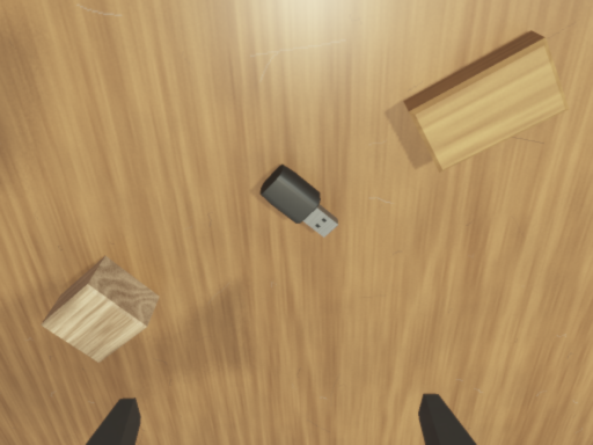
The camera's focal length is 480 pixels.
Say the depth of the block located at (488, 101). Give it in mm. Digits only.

154

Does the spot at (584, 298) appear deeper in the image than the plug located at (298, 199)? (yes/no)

yes

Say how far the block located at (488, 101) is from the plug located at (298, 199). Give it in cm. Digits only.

7.2

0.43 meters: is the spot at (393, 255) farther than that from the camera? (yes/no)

no

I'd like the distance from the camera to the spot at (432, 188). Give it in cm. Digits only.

18.7

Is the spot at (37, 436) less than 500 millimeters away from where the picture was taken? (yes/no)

yes

